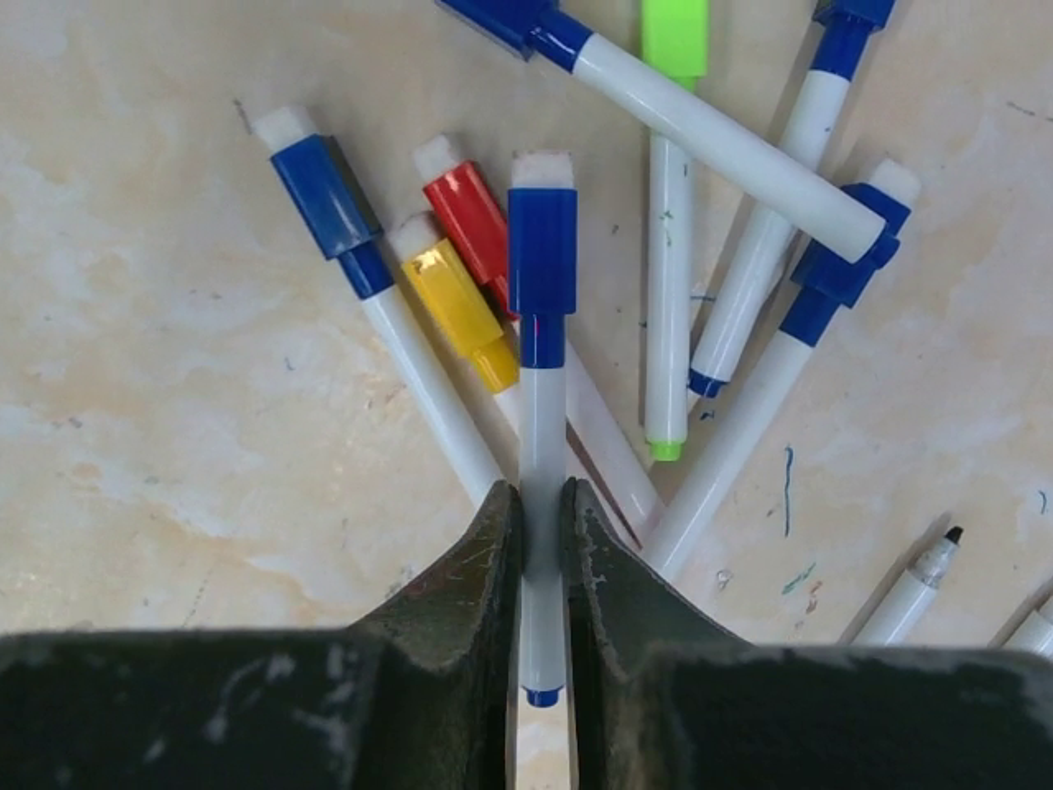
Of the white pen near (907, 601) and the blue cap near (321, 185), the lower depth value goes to the blue cap.
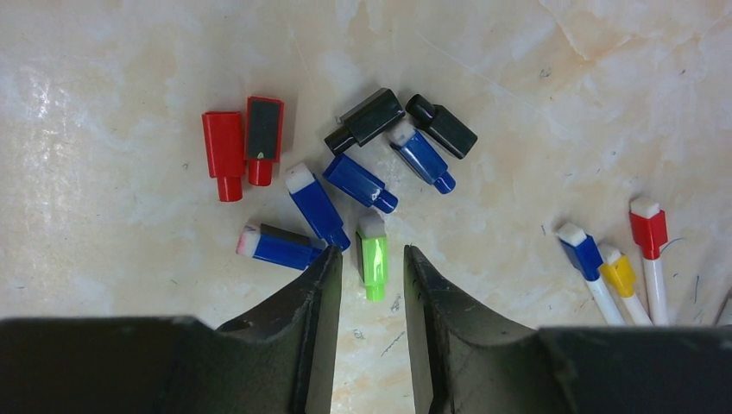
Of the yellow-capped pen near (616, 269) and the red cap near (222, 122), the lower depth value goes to the red cap.
